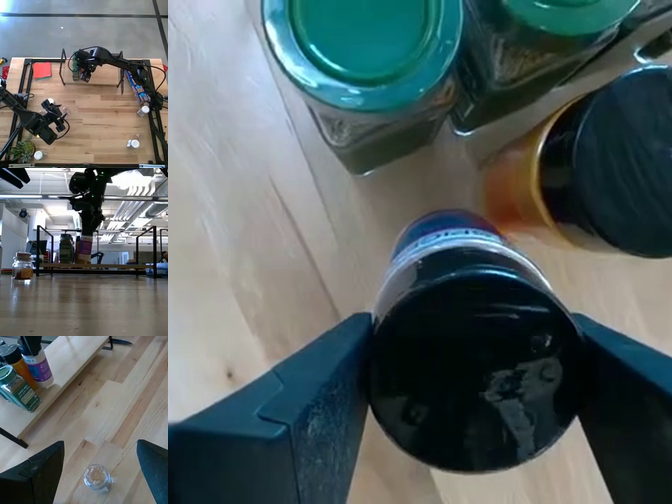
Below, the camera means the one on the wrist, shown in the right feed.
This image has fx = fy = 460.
How far apart are the fingertips and the black-lidded jar @ x=474, y=356 in mm?
=> 22 mm
